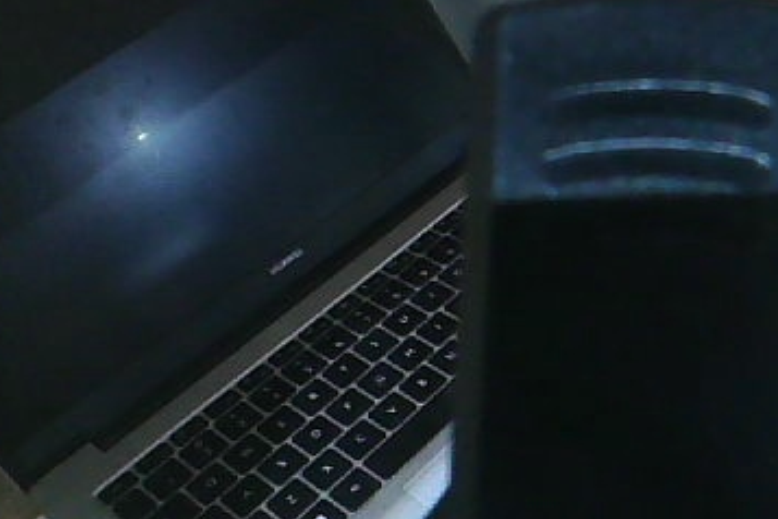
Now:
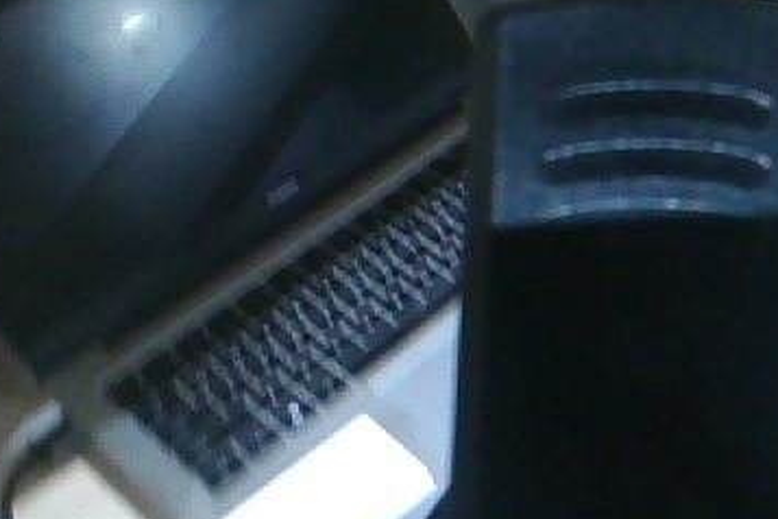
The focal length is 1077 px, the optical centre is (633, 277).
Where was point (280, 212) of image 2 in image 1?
[282, 284]
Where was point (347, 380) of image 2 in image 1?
[376, 479]
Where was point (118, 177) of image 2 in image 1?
[106, 260]
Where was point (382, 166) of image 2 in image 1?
[391, 230]
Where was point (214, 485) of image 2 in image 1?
out of view
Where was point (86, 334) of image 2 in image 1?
[75, 436]
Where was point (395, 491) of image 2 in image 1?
out of view
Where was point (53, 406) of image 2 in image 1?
out of view
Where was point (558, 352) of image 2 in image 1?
moved
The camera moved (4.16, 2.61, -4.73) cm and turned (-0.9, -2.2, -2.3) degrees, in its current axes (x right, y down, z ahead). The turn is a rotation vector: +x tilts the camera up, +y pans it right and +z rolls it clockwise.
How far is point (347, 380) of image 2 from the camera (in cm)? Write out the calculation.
In image 1: (376, 479)
Lens distortion: small
With the camera's turn undone = (376, 479) rotated by (0.9, 2.2, 2.3) degrees = (413, 450)
Parallax in y = 450 - 380 = 70 px
Pixels from centre = 450 - 277 = 173 px
Depth = (focal length * move down - pixels from centre * move ahead) / parallax = (1077 * 2.61 - 173 * (-4.73)) / 70 = (2810.97 - (-818.29)) / 70 = 3629.26 / 70 = 51.8 cm
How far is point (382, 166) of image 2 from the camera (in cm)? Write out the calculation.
In image 1: (391, 230)
Lens distortion: small
With the camera's turn undone = (391, 230) rotated by (0.9, 2.2, 2.3) degrees = (436, 205)
Parallax in x = 436 - 382 = 54 px
Pixels from centre = 436 - 633 = -197 px
Depth = (focal length * move right - pixels from centre * move ahead) / parallax = (1077 * 4.16 - (-197) * (-4.73)) / 54 = (4480.32 - 931.81) / 54 = 3548.51 / 54 = 65.7 cm
